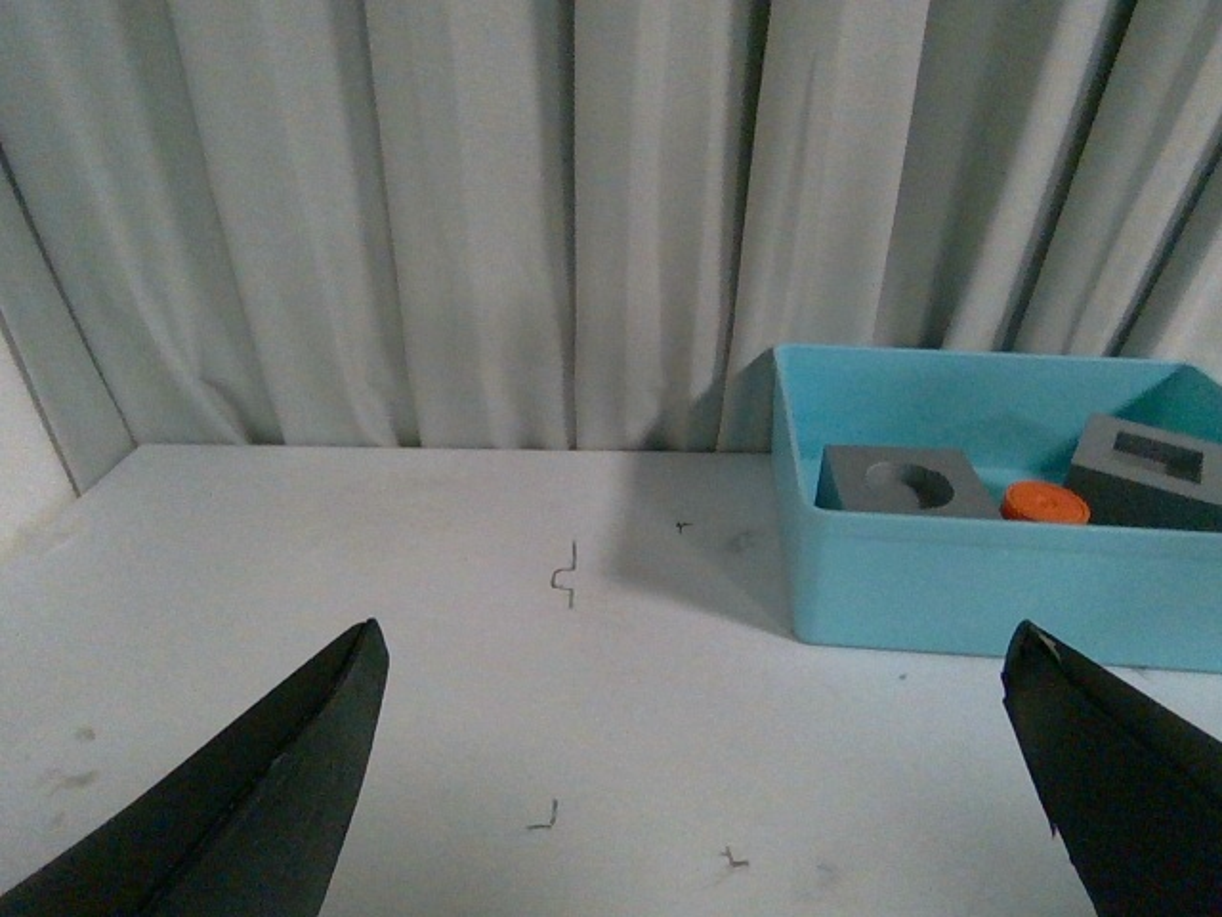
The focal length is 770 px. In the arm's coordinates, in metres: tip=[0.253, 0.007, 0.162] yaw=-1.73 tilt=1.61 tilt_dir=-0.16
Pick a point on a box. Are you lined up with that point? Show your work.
Box: at (881, 581)
Where the gripper would land if lowered vertically: below the image
Error right in the image ≈ 0.147 m
Error up in the image ≈ 0.265 m
Image right, in the arm's axes = (cos(yaw), sin(yaw)) = (cos(-1.73), sin(-1.73)) = (-0.159, -0.987)
Image up, in the arm's axes = (-sin(yaw), cos(yaw)) = (0.987, -0.159)
Move = error right × image right + error up × image up = 0.147 × (-0.159, -0.987) + 0.265 × (0.987, -0.159) = (0.238, -0.187) m
New position = tip + move = (0.253, 0.007) + (0.238, -0.187) = (0.491, -0.180) m
Length of the move = √(0.238² + (-0.187)²) = 0.303 m
Lined up (within 0.02 m)? 0.303 ≥ 0.02, so no
